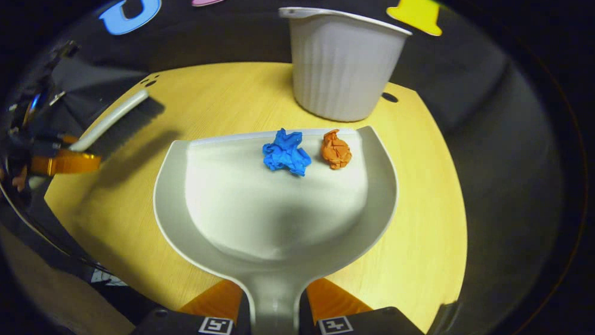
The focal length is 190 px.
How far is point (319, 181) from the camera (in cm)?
18.0
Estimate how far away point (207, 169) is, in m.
0.20
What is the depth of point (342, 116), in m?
0.28
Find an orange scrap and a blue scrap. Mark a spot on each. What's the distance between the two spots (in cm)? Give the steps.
Orange scrap: at (335, 149), depth ~ 17.7 cm
Blue scrap: at (284, 155), depth ~ 18.3 cm
Difference in the image plane ~ 5.0 cm
Depth difference = 18.3 - 17.7 = 0.6 cm
Straight-line distance = sqrt(difference in the image plane**2 + depth difference**2) = sqrt(5.0**2 + 0.6**2) = 5.0 cm
